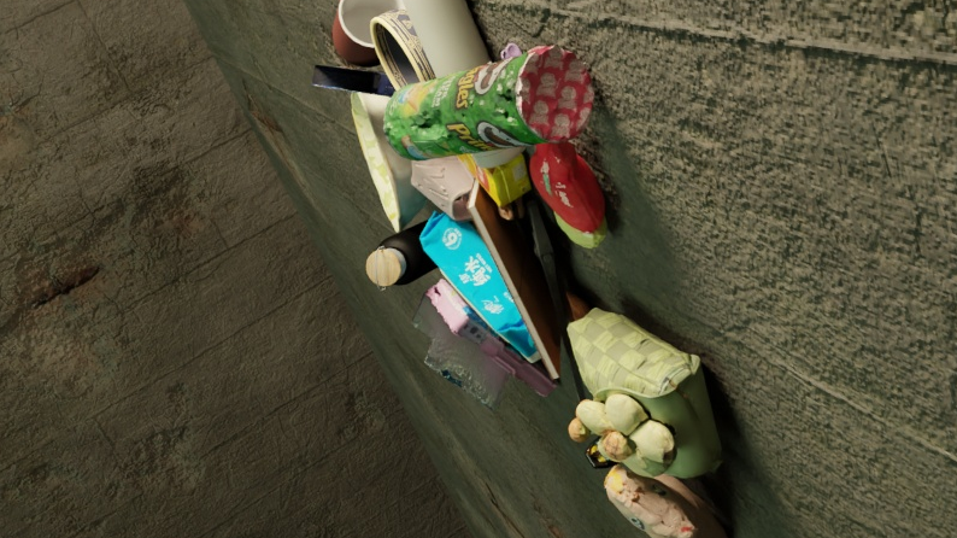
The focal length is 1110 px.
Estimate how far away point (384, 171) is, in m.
1.363
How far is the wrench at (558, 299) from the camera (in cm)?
115.8
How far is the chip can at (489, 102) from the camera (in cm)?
90.9
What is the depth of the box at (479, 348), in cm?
138.9
